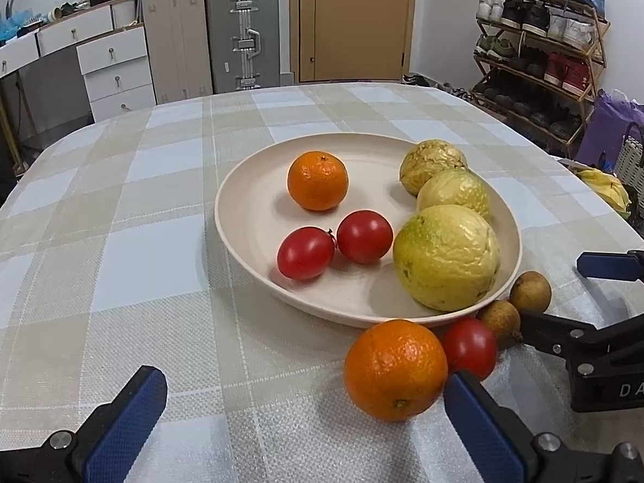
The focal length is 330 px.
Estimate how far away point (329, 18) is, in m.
1.931
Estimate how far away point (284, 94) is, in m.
0.516
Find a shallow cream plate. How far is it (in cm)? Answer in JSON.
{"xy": [257, 212], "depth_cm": 26.1}
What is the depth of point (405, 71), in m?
2.391
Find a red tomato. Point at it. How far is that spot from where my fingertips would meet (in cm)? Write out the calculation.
Where the fingertips would meet: pixel (303, 359), depth ~ 13.1 cm
Red tomato: pixel (365, 235), depth ~ 20.5 cm
Forward = object depth - fingertip depth = 20.5 - 13.1 = 7.4 cm
Right of the fingertips ~ 3.9 cm
Down from the fingertips ~ -5.9 cm
Straight-line distance = sqrt(forward**2 + right**2 + down**2) = sqrt(7.4**2 + 3.9**2 + (-5.9)**2) = 10.2 cm
